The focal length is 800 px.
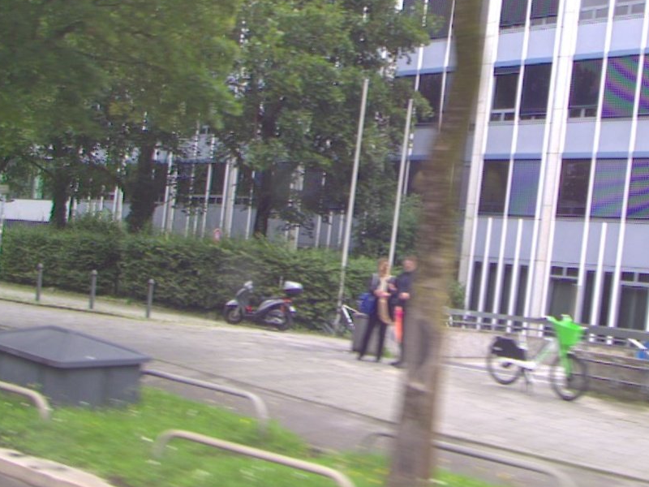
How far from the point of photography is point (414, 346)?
5.47m

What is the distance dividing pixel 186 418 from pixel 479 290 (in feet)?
69.4

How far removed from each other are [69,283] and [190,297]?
7414mm

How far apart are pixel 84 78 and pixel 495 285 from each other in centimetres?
1902

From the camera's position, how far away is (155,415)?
24.6 feet

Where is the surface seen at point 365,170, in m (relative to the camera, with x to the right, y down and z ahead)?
(1.27, -2.09, 24.35)

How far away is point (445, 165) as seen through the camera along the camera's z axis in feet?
18.2

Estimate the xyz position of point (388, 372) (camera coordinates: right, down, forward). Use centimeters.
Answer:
(100, 192, 1224)

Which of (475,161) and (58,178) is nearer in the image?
(475,161)

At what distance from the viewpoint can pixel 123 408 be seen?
302 inches

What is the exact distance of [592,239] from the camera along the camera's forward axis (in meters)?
24.8

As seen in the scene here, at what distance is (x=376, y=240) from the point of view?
27398mm

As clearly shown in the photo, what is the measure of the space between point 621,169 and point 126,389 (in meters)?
20.4

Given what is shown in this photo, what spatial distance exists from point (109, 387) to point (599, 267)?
783 inches

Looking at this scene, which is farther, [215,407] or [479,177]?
[479,177]

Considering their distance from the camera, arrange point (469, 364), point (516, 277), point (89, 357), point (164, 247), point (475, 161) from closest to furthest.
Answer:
point (89, 357), point (469, 364), point (164, 247), point (516, 277), point (475, 161)

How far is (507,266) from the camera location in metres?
26.9

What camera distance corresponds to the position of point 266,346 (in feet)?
47.5

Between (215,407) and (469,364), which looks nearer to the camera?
(215,407)

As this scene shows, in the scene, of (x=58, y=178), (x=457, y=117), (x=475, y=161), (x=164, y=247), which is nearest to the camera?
(x=457, y=117)

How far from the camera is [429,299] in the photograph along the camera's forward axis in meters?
5.43

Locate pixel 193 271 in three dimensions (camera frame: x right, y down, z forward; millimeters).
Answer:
(-4021, 876, 25559)

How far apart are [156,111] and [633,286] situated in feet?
55.1
